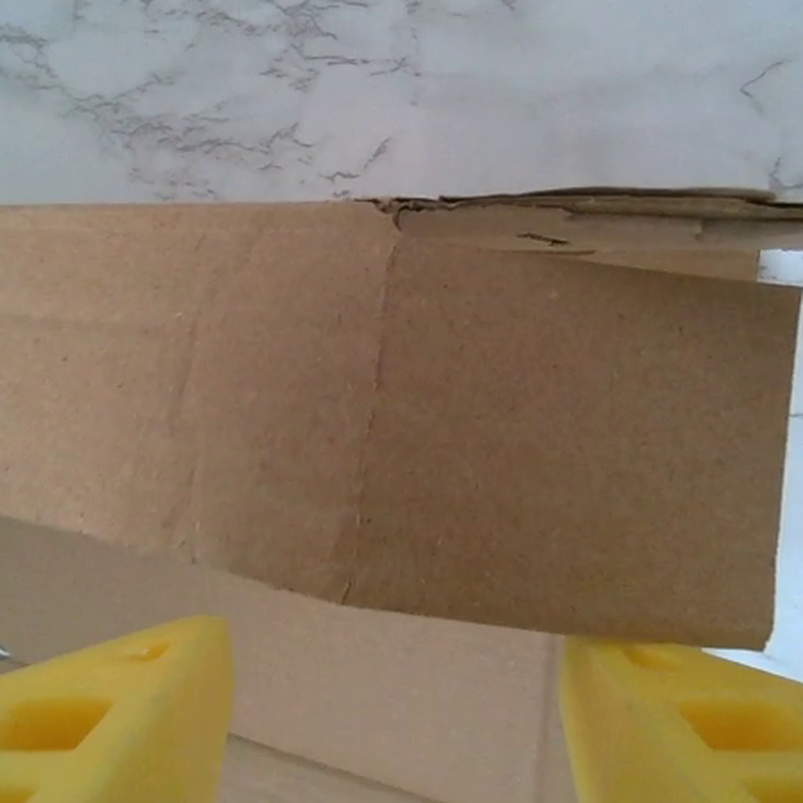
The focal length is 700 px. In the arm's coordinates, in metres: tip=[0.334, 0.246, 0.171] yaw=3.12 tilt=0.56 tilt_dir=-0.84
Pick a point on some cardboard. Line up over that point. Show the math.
Cardboard: pixel (314, 402)
Spot straight below the gripper: (582, 477)
Error right in the picture ≈ -0.008 m
Error up in the picture ≈ 0.034 m
Picture right, in the arm's axes = (cos(yaw), sin(yaw)) = (cos(3.12), sin(3.12)) = (-1.000, 0.022)
Picture up, in the arm's axes = (-sin(yaw), cos(yaw)) = (-0.022, -1.000)
Move = error right × picture right + error up × picture up = -0.008 × (-1.000, 0.022) + 0.034 × (-0.022, -1.000) = (0.007, -0.034) m
Target = tip + move = (0.334, 0.246) + (0.007, -0.034) = (0.341, 0.212) m
Length of the move = √(0.007² + (-0.034)²) = 0.035 m
Lined up before moving (within 0.02 m)? 0.035 ≥ 0.02, so no
